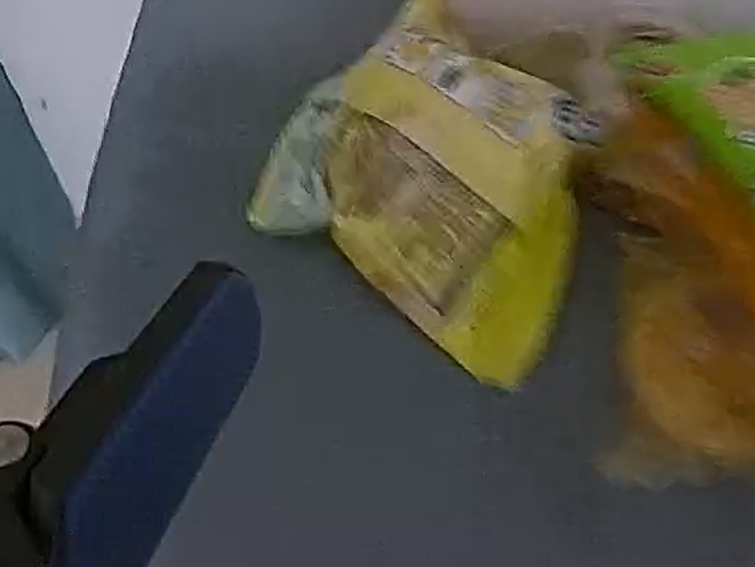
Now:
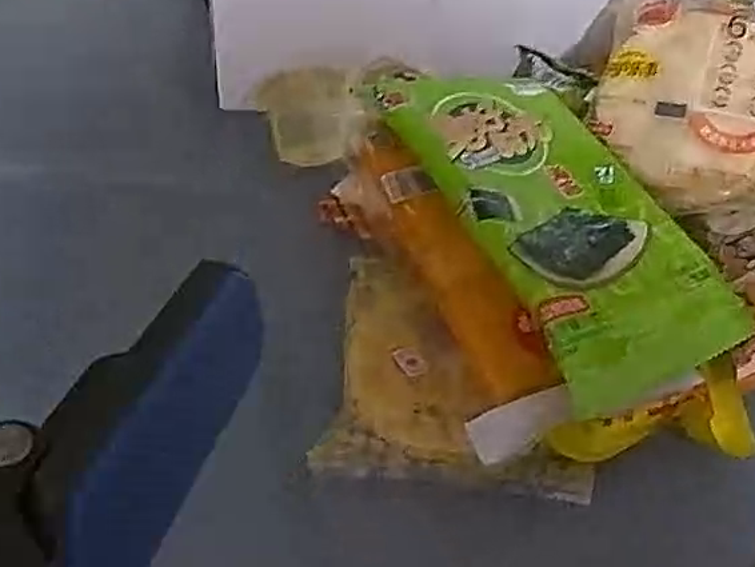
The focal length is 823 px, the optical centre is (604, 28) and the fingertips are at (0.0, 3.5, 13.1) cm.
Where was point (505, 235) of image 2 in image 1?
out of view
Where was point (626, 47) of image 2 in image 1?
out of view
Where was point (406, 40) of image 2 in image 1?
out of view
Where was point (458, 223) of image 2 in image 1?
[746, 206]
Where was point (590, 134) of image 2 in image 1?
out of view
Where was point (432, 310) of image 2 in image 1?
[727, 298]
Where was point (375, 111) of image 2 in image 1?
[635, 81]
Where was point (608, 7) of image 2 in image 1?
out of view
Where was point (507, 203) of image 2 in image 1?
out of view
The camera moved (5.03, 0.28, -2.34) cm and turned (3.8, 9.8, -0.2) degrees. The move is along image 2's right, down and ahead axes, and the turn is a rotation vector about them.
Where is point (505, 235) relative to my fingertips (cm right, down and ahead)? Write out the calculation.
Same point in image 1: out of view, so can't triangulate
Depth by eye: about 24.3 cm
Right of the camera: about -3.0 cm
Down from the camera: about 6.3 cm
From the fingertips = (right, down, depth) - fingertips = (-3.0, 6.3, 24.3) - (0.0, 3.5, 13.1) = (-3.0, 2.8, 11.2) cm
Would the fingertips close on that exact spot? no
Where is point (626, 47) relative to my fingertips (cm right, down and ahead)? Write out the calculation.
Same point in image 1: out of view, so can't triangulate
Depth by eye: about 32.3 cm
Right of the camera = (x - centre x) * depth / focal length = (626 - 604) * 32.3 / 823 = 0.9 cm
Down from the camera = (y - centre y) * depth / focal length = (47 - 28) * 32.3 / 823 = 0.7 cm
From the fingertips = (right, down, depth) - fingertips = (0.9, 0.7, 32.3) - (0.0, 3.5, 13.1) = (0.9, -2.8, 19.2) cm
Would the fingertips close on that exact spot? no
